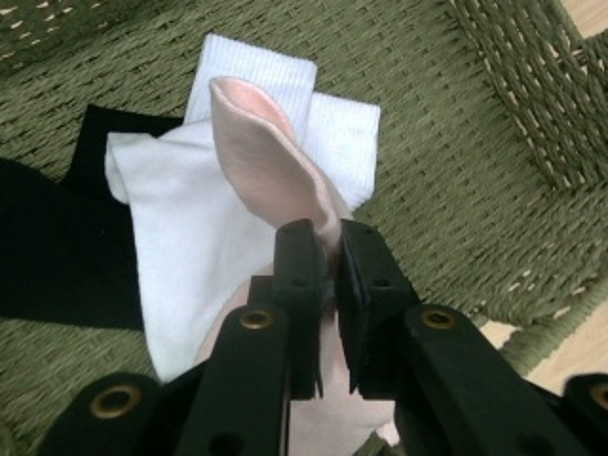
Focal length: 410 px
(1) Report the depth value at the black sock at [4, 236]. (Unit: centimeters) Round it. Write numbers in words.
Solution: Twenty centimetres
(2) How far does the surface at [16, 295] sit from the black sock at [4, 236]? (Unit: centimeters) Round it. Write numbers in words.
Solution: Three centimetres
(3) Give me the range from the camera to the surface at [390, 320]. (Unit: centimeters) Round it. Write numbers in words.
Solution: Eight centimetres
